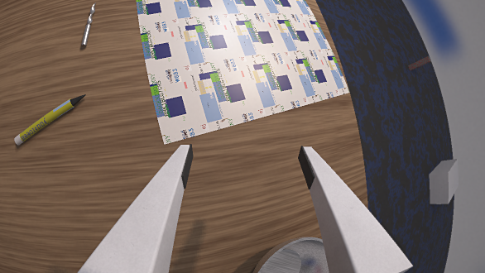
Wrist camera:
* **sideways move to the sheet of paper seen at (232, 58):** left by 1.0 cm
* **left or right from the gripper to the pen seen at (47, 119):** left
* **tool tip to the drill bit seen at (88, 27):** 24.5 cm
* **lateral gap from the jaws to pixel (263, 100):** right by 2.9 cm
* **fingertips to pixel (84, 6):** 29.5 cm
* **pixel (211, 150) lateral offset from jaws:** left by 3.2 cm
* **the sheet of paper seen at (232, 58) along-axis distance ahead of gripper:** 15.7 cm
